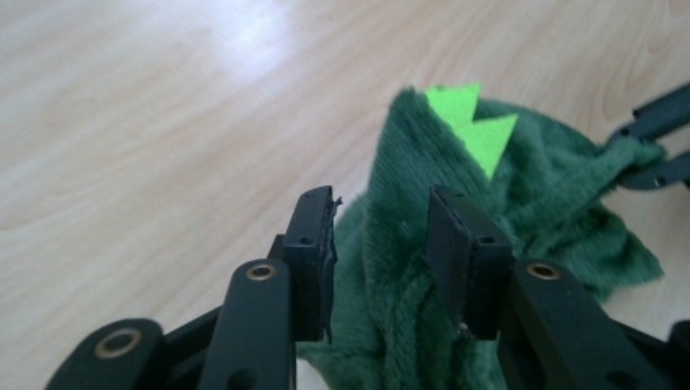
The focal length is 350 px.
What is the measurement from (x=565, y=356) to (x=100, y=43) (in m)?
0.340

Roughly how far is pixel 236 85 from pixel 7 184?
149mm

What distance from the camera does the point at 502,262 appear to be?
7.1 centimetres

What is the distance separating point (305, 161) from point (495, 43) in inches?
7.12

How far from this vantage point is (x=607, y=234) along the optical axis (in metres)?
0.155

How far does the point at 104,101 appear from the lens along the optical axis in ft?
0.789

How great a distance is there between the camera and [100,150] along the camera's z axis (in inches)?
8.71

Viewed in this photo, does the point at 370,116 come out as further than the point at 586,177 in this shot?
Yes

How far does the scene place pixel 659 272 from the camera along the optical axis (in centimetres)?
15.6

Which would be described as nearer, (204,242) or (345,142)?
(204,242)

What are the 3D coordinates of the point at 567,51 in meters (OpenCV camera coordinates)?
(0.171, -0.111, 0.270)

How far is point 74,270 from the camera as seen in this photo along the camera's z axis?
0.607 feet

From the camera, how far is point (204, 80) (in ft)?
0.823

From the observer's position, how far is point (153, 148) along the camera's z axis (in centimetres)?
22.2

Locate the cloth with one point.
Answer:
(554, 187)

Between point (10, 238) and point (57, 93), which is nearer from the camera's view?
point (10, 238)

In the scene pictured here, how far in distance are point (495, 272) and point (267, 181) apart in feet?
0.531

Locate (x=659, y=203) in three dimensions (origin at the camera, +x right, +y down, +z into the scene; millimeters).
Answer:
(185, 5, 206)
